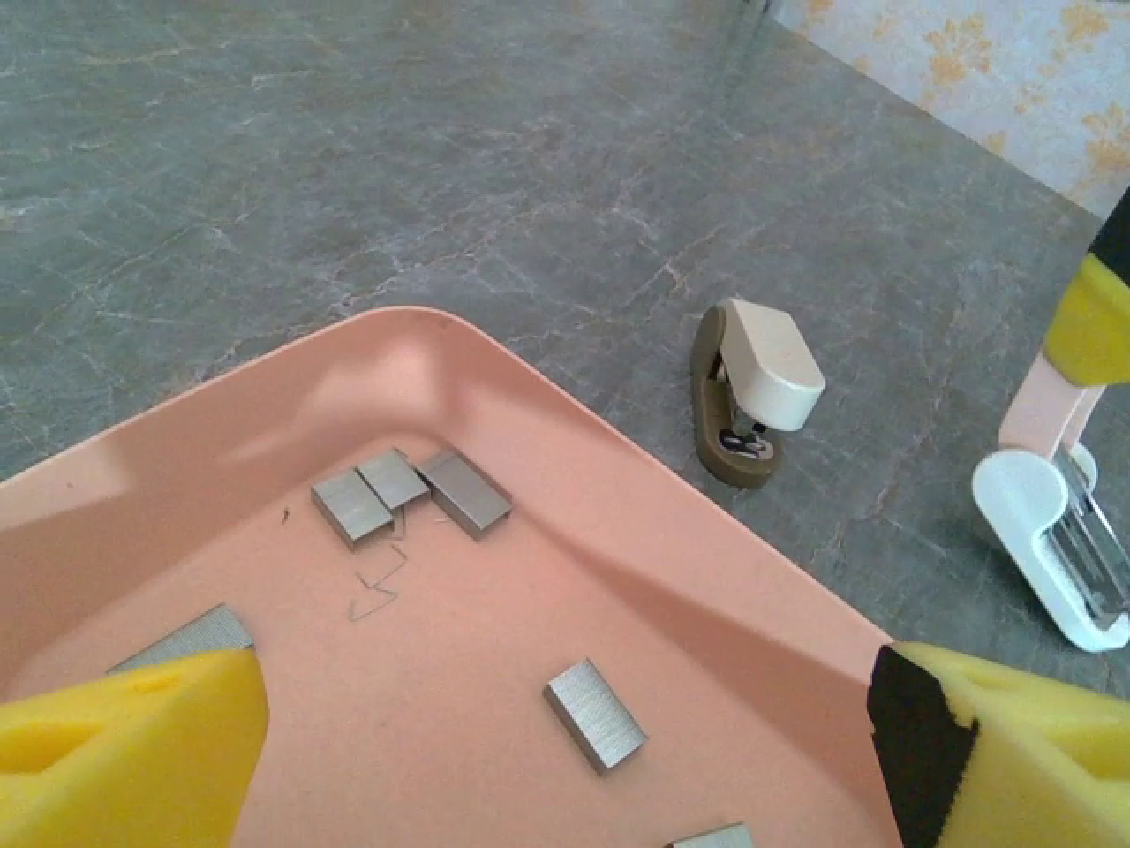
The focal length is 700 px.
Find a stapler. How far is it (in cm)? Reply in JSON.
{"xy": [754, 366], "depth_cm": 20.3}
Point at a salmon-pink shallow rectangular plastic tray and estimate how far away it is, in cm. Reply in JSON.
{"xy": [417, 737], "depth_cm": 15.0}
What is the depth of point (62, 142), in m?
0.26
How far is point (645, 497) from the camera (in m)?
0.16
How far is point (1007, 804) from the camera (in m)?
0.07
